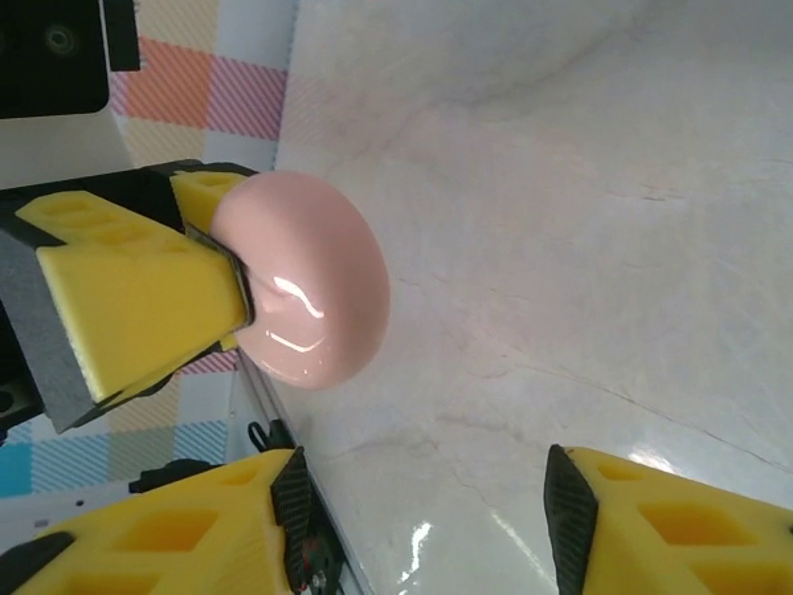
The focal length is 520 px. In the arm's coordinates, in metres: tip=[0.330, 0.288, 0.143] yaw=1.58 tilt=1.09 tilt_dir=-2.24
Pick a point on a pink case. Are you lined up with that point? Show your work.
Pink case: pixel (311, 284)
Where the gripper would land if lowered straight down: (768, 414)
Gap right in the image ≈ -0.015 m
Gap up in the image ≈ 0.035 m
Image right, in the arm's axes = (cos(yaw), sin(yaw)) = (cos(1.58), sin(1.58)) = (-0.009, 1.000)
Image up, in the arm's axes = (-sin(yaw), cos(yaw)) = (-1.000, -0.009)
Move = gap right · image right + gap up · image up = -0.015 · (-0.009, 1.000) + 0.035 · (-1.000, -0.009) = (-0.035, -0.015) m
Goal = tip + move = (0.330, 0.288) + (-0.035, -0.015) = (0.295, 0.273) m
Distance to move = √((-0.035)² + (-0.015)²) = 0.038 m
Lined up (within 0.02 m)? 0.038 ≥ 0.02, so no
